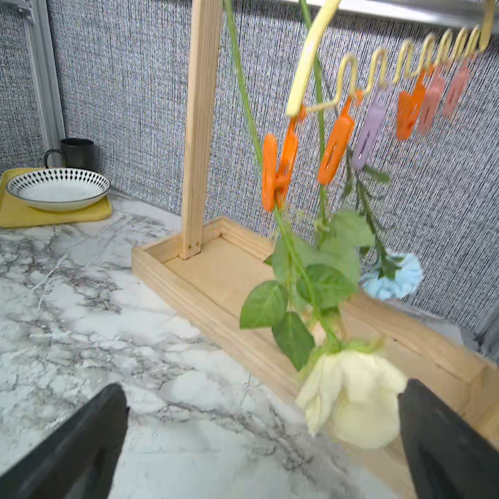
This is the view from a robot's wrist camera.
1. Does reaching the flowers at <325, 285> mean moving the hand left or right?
Right, no doubt.
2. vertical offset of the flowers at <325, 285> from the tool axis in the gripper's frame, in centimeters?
Go 5.2 cm down.
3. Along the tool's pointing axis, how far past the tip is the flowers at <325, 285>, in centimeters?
14.1 cm forward.
